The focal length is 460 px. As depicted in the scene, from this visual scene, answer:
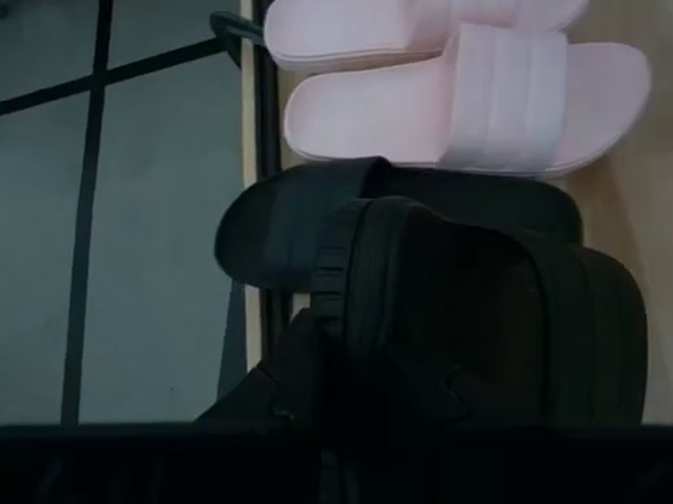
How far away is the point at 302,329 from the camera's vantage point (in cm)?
9.1

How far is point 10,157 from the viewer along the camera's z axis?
1.628 meters

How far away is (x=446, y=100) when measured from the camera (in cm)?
31.7

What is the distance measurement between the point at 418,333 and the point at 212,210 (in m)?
1.308

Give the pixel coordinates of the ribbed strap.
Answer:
(593,329)

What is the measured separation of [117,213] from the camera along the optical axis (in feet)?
4.705

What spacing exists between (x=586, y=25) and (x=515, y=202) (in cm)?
21.1

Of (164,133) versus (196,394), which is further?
(164,133)

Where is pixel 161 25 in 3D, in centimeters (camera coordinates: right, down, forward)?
(-63.7, -82.6, 161.1)

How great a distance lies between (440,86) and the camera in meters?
0.324

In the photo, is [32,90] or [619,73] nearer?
[619,73]

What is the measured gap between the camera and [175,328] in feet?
4.170

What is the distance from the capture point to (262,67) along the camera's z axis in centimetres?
45.4

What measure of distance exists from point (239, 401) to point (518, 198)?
0.918 ft

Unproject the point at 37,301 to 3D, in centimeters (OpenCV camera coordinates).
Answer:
(-99.1, 16.5, 142.0)

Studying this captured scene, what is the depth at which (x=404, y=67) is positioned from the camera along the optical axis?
349mm

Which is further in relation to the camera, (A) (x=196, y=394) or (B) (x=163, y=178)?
(B) (x=163, y=178)

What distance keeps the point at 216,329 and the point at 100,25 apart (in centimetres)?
131.8
